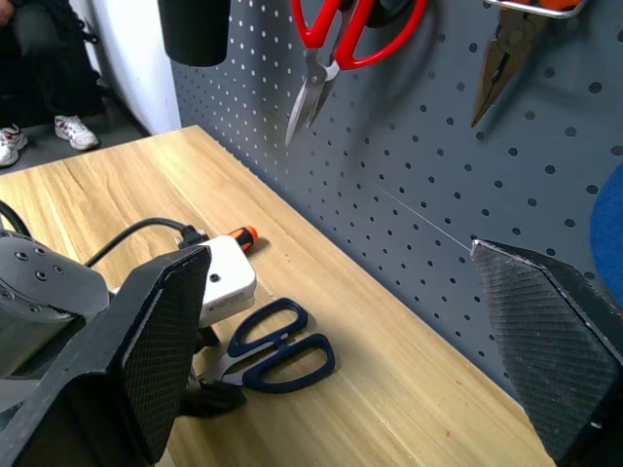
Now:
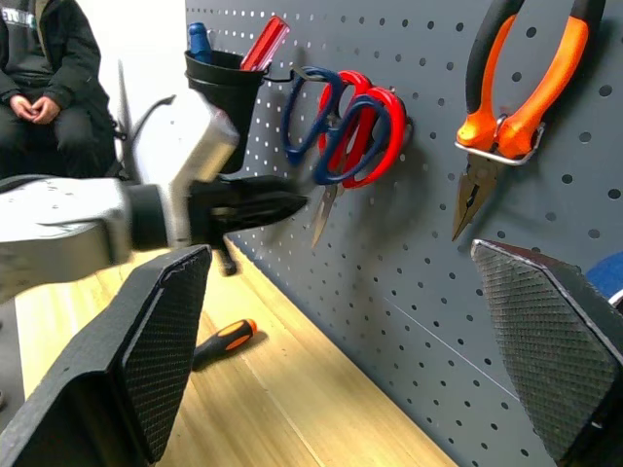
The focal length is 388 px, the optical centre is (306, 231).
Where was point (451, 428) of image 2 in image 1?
[458, 323]
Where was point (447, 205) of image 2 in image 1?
[466, 84]
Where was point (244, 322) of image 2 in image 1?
[244, 230]
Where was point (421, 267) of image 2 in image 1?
[432, 160]
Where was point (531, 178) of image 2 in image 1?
[576, 38]
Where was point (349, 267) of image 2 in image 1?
[353, 166]
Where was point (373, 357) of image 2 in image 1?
[379, 258]
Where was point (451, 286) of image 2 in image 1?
[466, 179]
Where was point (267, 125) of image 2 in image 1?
[250, 3]
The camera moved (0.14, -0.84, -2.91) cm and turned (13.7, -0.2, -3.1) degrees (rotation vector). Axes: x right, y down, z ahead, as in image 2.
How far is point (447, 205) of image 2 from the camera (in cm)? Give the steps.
In image 1: (466, 84)
Lens distortion: small
With the camera's turn undone = (466, 84) rotated by (-13.7, 0.2, 3.1) degrees = (464, 191)
Disparity in x = 464 - 447 = 17 px
Pixels from centre = 464 - 306 = 158 px
Depth = (focal length · move right - pixels from centre · move ahead) / disparity = (388 · 0.14 - 158 · (-2.91)) / 17 = (54.32 - (-459.78)) / 17 = 514.1 / 17 = 30.2 cm
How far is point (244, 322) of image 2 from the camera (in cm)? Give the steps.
In image 1: (244, 230)
Lens distortion: small
With the camera's turn undone = (244, 230) rotated by (-13.7, 0.2, 3.1) degrees = (241, 321)
Disparity in x = 241 - 244 = -3 px, too small to triangulate
Depth by eye ≈ 43.5 cm
